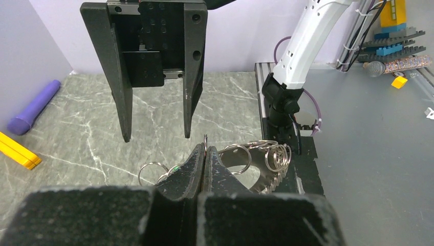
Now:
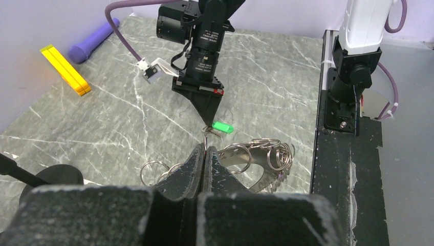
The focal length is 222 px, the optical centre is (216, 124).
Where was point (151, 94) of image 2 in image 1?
[108, 152]
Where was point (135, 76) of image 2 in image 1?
[88, 136]
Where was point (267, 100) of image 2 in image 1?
[219, 137]
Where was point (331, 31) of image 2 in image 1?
[260, 63]
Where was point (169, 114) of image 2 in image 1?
[131, 169]
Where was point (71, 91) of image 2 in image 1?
[18, 167]
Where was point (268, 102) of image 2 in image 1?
[220, 138]
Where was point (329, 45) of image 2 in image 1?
[261, 77]
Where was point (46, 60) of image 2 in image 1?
out of view
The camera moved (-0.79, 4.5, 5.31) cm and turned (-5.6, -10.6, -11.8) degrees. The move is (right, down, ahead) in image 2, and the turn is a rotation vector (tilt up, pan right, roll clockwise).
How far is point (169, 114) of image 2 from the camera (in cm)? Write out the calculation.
Same point in image 1: (131, 169)
Lens distortion: small
Without the rotation = (131, 169) rotated by (5.6, 10.6, 11.8) degrees = (171, 132)
Shift in y = 132 - 114 = 18 px
Pixels from centre = 132 - 124 = 8 px
Depth = (focal length * move down - pixels from centre * move ahead) / shift = (222 * 4.5 - 8 * 5.31) / 18 = (999 - 42.48) / 18 = 956.52 / 18 = 53.1 cm
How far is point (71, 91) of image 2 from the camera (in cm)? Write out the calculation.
Same point in image 1: (18, 167)
Lens distortion: small
Without the rotation = (18, 167) rotated by (5.6, 10.6, 11.8) degrees = (81, 109)
Shift in y = 109 - 91 = 18 px
Pixels from centre = 109 - 124 = -15 px
Depth = (focal length * move down - pixels from centre * move ahead) / shift = (222 * 4.5 - (-15) * 5.31) / 18 = (999 - (-79.65)) / 18 = 1078.65 / 18 = 59.9 cm
